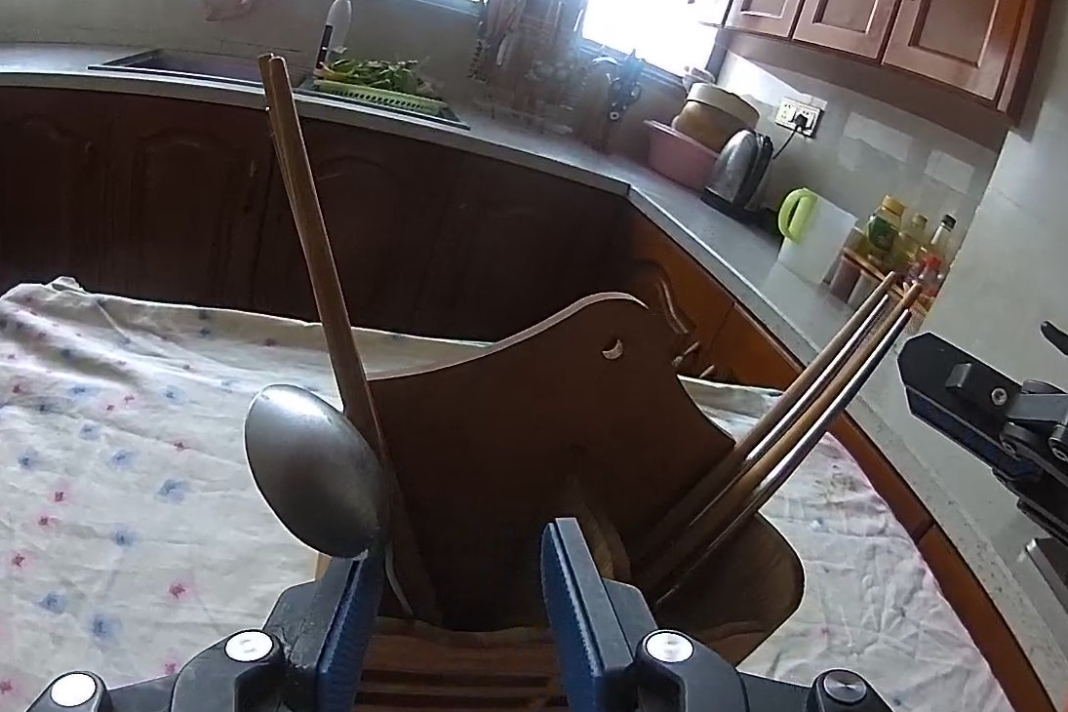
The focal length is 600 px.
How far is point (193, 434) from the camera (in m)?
0.327
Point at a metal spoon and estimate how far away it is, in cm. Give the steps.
Location: (319, 475)
Edges: (270, 506), (360, 435)
Size in pixels = √((360 − 270)² + (506 − 435)²) = 115 px
Physical size ≈ 2.2 cm
Distance from the camera = focal length × physical size / size in pixels = 600 × 2.2 / 115 = 11.5 cm
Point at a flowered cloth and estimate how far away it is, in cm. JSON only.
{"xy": [70, 510], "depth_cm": 25.4}
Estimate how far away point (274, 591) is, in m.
0.261
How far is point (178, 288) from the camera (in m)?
1.183
